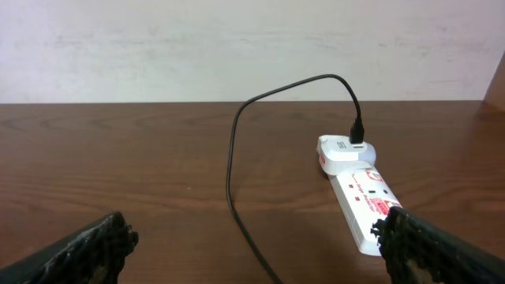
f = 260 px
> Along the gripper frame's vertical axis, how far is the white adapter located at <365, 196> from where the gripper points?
Down 0.114 m
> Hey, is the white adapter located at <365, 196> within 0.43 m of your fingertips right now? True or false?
True
